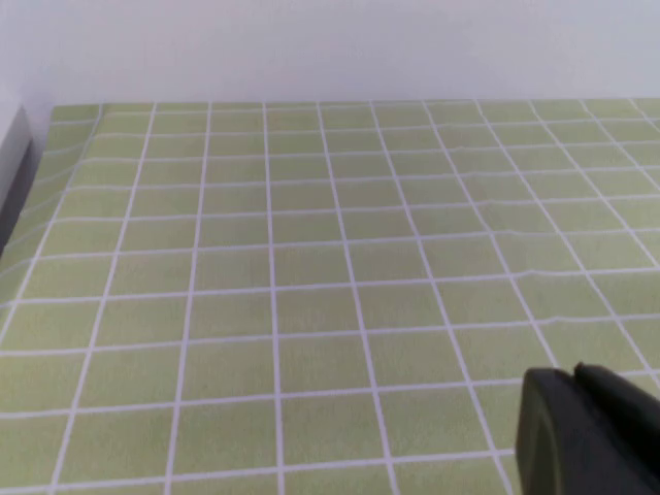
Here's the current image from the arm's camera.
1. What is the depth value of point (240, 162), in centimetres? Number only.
46.6
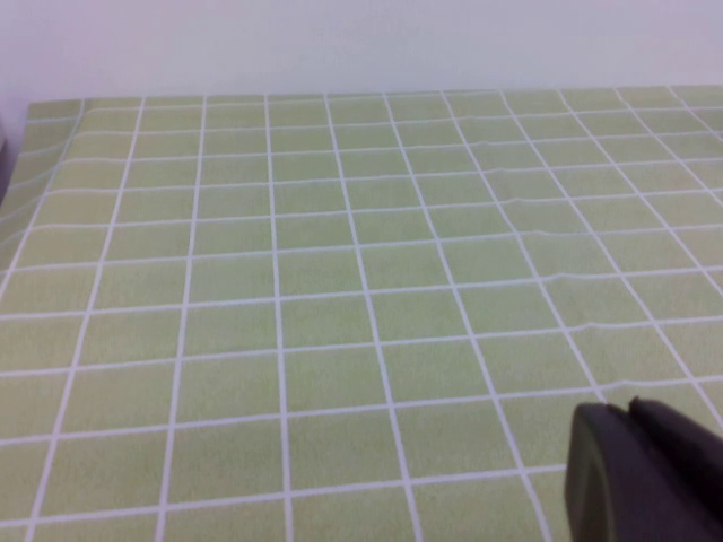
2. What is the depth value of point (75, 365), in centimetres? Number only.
37.4
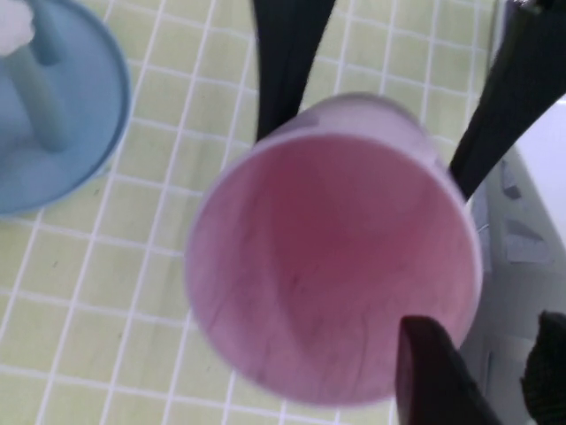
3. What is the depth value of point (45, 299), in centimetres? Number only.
35.4
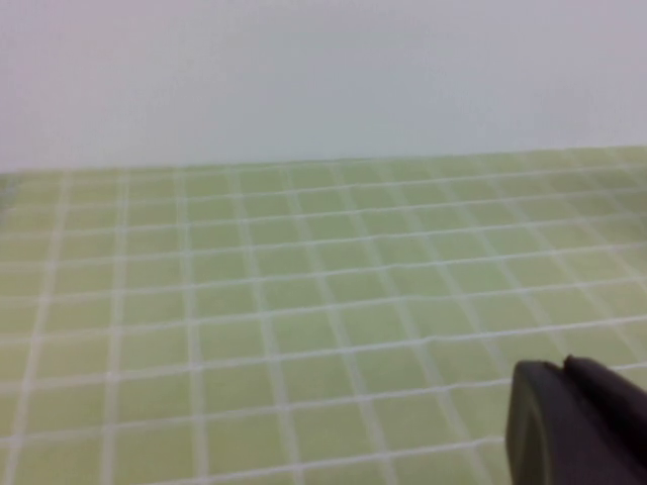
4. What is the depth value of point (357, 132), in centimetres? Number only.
55.2
